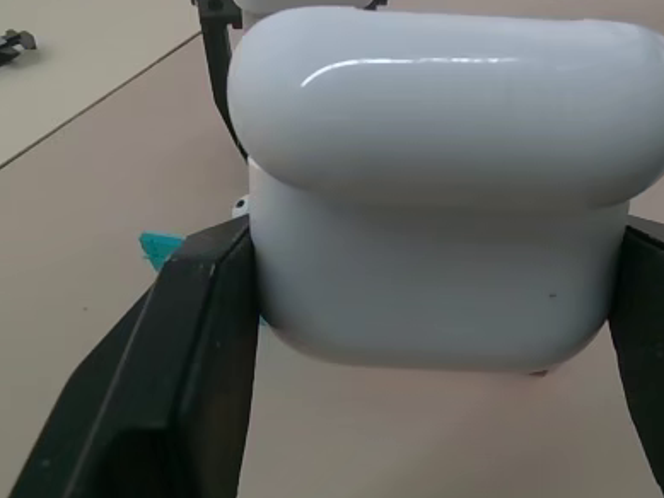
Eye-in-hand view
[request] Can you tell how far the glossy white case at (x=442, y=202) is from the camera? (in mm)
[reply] 76 mm
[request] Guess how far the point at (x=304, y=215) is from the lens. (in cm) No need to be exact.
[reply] 9 cm
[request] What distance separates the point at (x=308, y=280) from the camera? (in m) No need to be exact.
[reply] 0.09 m
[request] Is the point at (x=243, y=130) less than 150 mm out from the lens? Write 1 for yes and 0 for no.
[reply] 1
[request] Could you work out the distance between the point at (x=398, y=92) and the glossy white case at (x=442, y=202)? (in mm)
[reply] 14 mm
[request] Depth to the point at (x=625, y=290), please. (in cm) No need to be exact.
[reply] 9 cm
